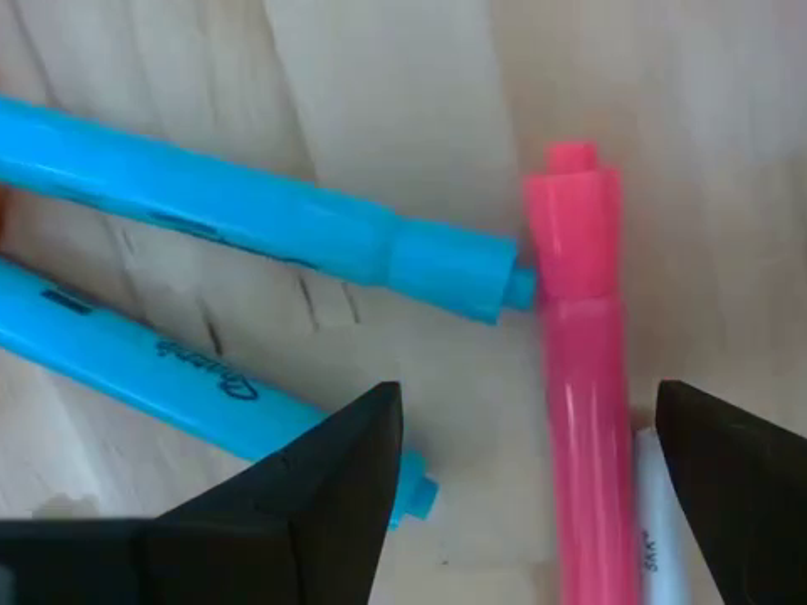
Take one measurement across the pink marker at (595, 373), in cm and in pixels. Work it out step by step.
Real size ≈ 1.6 cm
Opposite edges: (547, 376), (625, 372)
Apparent size = sqrt((625 - 547)^2 + (376 - 372)^2) = 78 px
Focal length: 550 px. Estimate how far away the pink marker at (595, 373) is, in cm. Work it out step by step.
Distance from the camera = focal length * real size / apparent size = 550 * 1.6 / 78 = 11.3 cm
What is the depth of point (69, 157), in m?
0.110
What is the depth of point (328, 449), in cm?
7.6
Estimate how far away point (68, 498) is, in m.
0.151
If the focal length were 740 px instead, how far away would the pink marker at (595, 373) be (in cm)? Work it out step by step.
Distance from the camera = focal length * real size / apparent size = 740 * 1.6 / 78 = 15.2 cm
